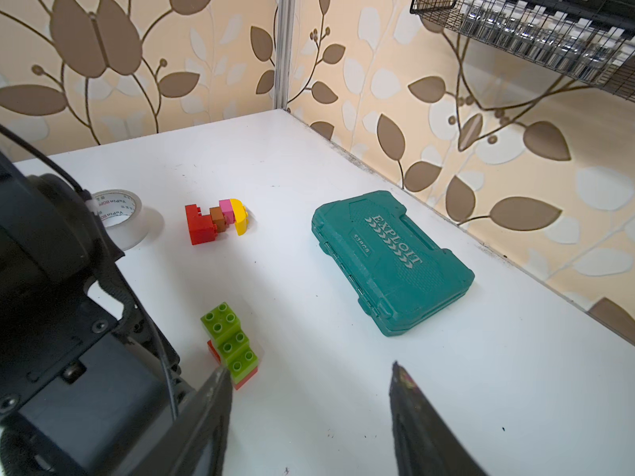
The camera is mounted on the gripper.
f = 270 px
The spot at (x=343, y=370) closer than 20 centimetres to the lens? No.
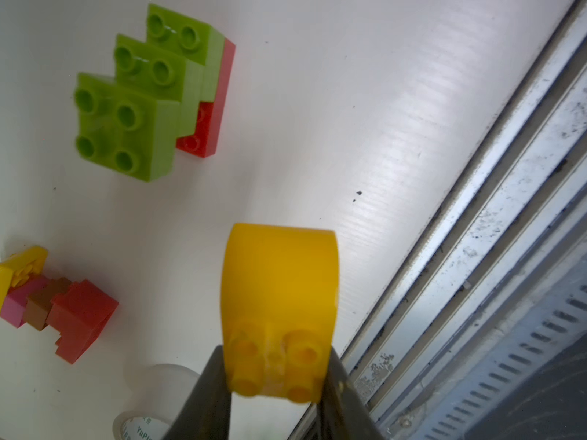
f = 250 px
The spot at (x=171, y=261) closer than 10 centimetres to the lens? No.
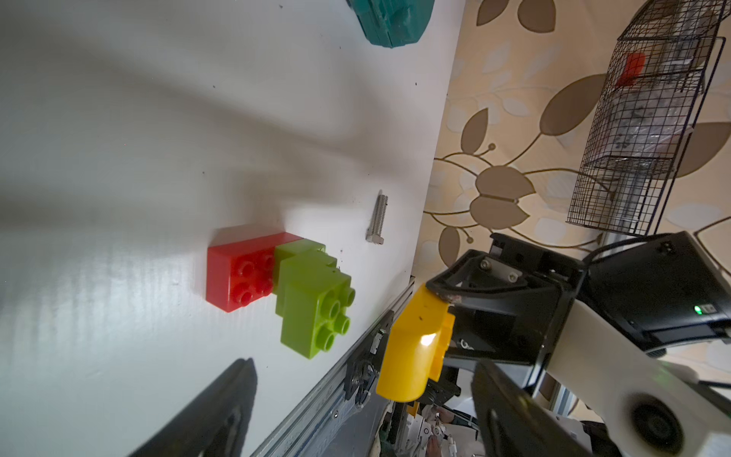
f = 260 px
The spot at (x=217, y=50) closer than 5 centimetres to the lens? No.
